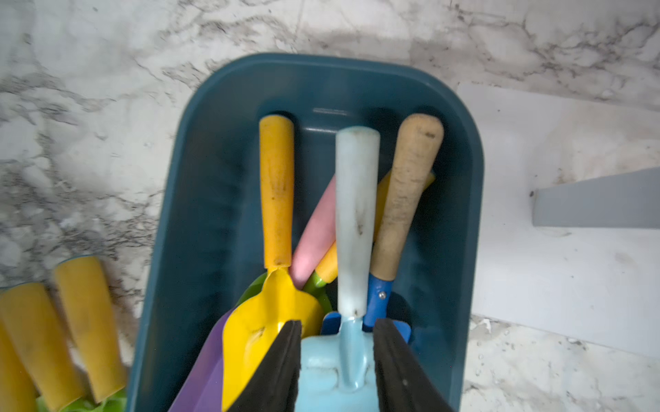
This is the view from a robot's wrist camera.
Q1. Horizontally in the photo, is the path from the wooden-handled blue shovel located at (407, 200) to the yellow shovel located at (277, 200) to the right or to the left?
A1. left

Q2. Does shifting the pink handle located at (317, 242) leftward increase its distance from the gripper? Return a boolean.
A2. true

Q3. is the light blue shovel located at (357, 214) on the left or right of the robot's hand in this shot?
A3. right

Q4. do the fingertips overshoot the yellow shovel located at (277, 200) when the gripper goes 4 cm forward? Return a boolean.
A4. false

